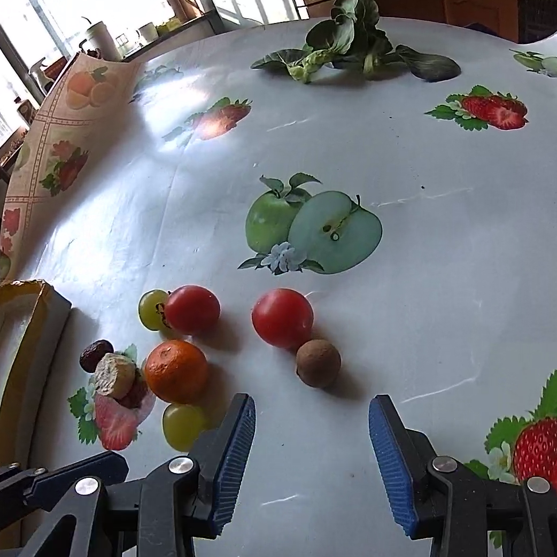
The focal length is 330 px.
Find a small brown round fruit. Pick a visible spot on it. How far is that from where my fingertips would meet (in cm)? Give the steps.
Where the fingertips would meet: pixel (312, 408), depth ≈ 12.9 cm
Small brown round fruit: pixel (317, 358), depth ≈ 14.5 cm
Ahead = object depth − fingertip depth = 14.5 − 12.9 = 1.6 cm
Right of the fingertips ≈ 0.2 cm
Down from the fingertips ≈ -1.8 cm
Distance = √(ahead² + right² + down²) = √(1.6² + 0.2² + (-1.8)²) = 2.4 cm
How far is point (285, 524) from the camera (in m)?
0.127
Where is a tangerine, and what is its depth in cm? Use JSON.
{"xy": [174, 368], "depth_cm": 15.6}
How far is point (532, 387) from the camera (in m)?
0.123
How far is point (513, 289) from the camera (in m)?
0.148
